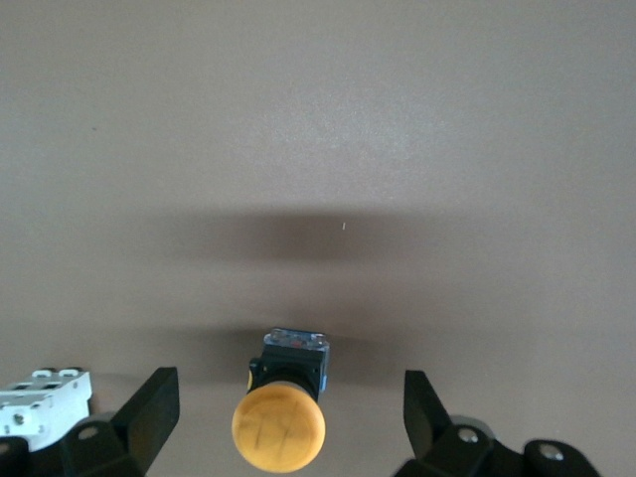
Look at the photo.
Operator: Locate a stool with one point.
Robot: can't see any stool
